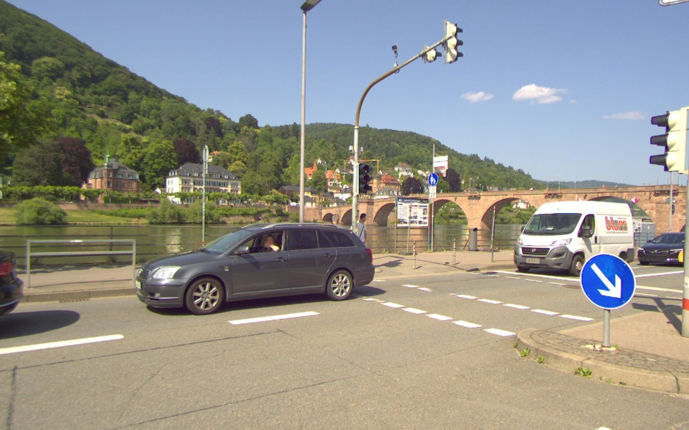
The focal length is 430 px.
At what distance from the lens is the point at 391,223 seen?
18812 mm

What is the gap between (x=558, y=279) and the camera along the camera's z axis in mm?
11911

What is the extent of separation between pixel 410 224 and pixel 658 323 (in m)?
13.2

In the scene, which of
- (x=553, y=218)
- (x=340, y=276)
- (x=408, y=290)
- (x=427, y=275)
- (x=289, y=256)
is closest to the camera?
(x=289, y=256)

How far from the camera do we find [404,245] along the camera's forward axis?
60.7ft

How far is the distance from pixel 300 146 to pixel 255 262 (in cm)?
526

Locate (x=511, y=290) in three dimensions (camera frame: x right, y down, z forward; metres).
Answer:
(3.77, 1.64, 9.81)

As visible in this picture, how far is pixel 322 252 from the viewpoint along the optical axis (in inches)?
334

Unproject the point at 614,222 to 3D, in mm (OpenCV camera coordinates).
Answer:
(9576, 249, 15529)

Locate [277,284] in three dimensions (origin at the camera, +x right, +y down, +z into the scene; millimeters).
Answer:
(-1218, 1220, 7860)

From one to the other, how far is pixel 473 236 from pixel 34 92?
18227 mm

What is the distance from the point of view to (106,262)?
474 inches

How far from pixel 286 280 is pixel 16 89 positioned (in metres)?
7.85

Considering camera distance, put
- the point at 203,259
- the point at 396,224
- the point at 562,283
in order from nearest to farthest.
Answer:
the point at 203,259
the point at 562,283
the point at 396,224

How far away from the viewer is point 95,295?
852 cm

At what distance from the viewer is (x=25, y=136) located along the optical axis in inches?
426

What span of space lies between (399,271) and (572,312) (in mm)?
6395

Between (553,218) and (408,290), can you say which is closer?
(408,290)

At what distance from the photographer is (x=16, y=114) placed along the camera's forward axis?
10327mm

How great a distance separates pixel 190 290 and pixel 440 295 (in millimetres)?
4963

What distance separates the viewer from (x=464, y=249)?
64.9 ft

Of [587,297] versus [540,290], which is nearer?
[587,297]
